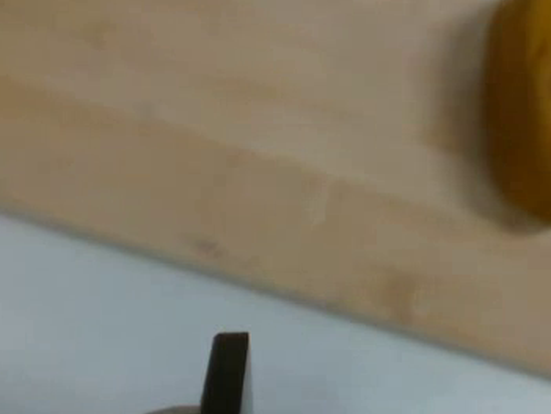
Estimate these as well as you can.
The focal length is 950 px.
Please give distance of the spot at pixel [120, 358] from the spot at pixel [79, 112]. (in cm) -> Roughly 9.1 centimeters.
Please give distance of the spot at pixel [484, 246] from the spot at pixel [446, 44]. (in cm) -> Roughly 8.1 centimeters.
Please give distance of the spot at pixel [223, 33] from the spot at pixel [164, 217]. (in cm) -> Roughly 7.5 centimeters.
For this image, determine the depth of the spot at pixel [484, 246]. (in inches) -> Approximately 13.7 inches.
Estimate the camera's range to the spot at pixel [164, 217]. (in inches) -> That's 13.5 inches.
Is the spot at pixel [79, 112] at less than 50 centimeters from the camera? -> yes
